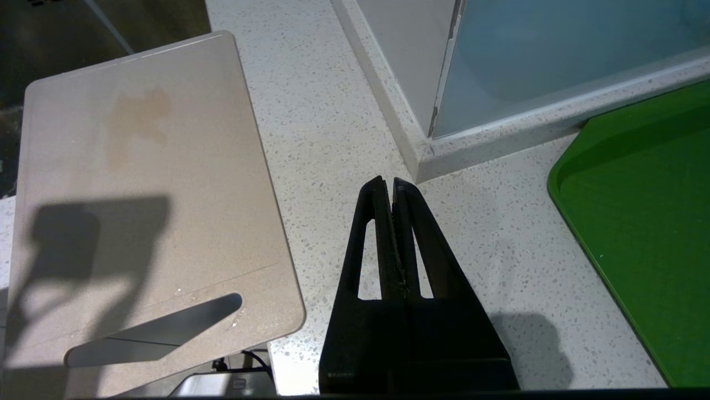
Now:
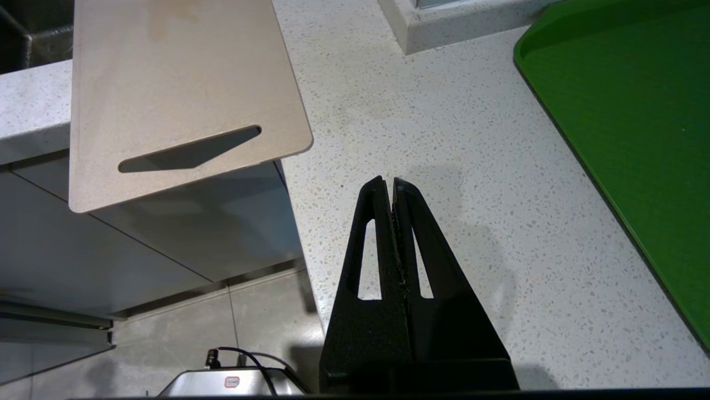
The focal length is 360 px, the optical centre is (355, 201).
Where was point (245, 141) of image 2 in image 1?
[221, 320]
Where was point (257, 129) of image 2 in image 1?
[236, 298]
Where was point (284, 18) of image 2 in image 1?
[268, 131]
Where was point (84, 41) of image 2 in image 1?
[31, 171]
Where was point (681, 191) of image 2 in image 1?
out of view
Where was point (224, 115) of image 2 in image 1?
[196, 280]
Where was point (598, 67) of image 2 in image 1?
[652, 199]
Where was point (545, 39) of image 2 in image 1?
[586, 162]
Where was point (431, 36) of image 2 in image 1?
[447, 165]
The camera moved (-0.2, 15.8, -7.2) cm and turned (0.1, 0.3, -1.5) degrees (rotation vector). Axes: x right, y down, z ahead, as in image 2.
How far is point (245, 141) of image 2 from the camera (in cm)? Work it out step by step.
Match in image 1: (221, 320)
Lens distortion: small
With the camera's turn undone = (221, 320) rotated by (-0.1, -0.3, 1.5) degrees = (216, 317)
Disparity in y = 317 - 141 = 176 px
Pixels from centre = 317 - 201 = 116 px
Depth = (focal length * move down - pixels from centre * move ahead) / disparity = (360 * 15.8 - 116 * (-7.2)) / 176 = (5688 - (-835.2)) / 176 = 6523.2 / 176 = 37.1 cm
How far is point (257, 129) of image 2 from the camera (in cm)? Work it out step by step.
Match in image 1: (236, 298)
Lens distortion: small
With the camera's turn undone = (236, 298) rotated by (-0.1, -0.3, 1.5) degrees = (231, 296)
Disparity in y = 296 - 129 = 167 px
Pixels from centre = 296 - 201 = 95 px
Depth = (focal length * move down - pixels from centre * move ahead) / disparity = (360 * 15.8 - 95 * (-7.2)) / 167 = (5688 - (-684)) / 167 = 6372 / 167 = 38.2 cm
